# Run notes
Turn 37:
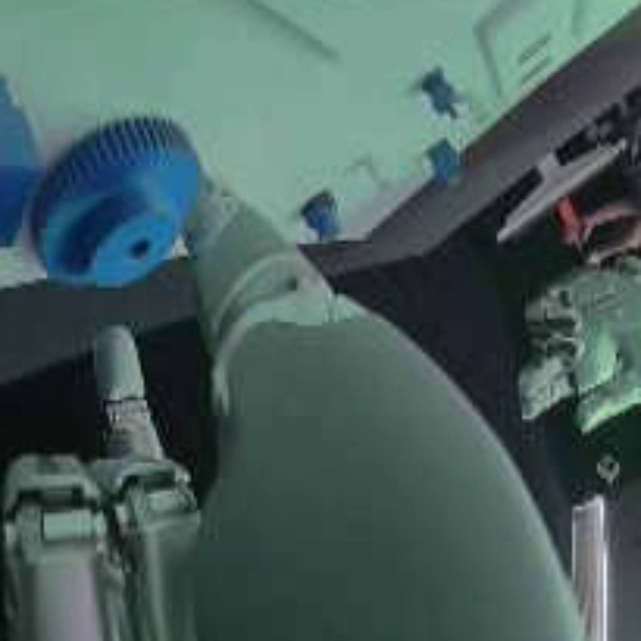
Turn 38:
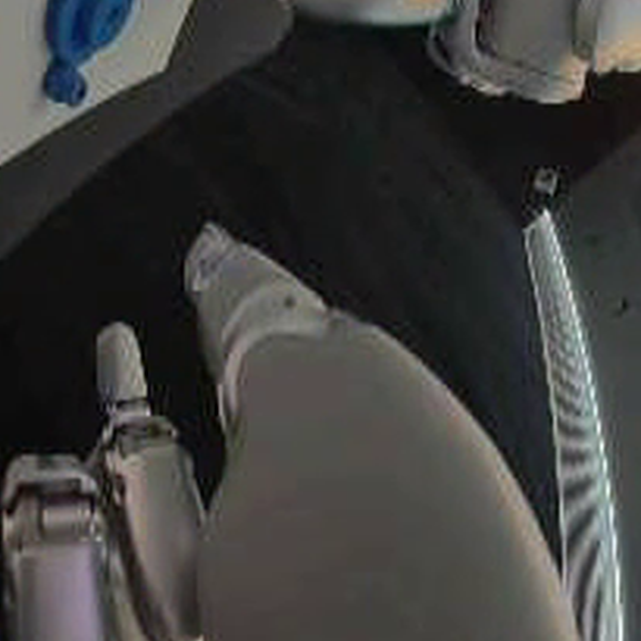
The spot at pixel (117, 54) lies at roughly 26.6cm from the camera.
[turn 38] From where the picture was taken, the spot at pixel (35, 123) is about 21.6cm away.
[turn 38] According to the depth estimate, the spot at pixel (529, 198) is 280.7cm from the camera.
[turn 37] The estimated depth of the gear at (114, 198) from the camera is 11.3cm.
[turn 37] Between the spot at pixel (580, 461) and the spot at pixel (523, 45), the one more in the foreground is the spot at pixel (523, 45).
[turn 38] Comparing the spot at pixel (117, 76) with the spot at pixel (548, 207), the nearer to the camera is the spot at pixel (117, 76).
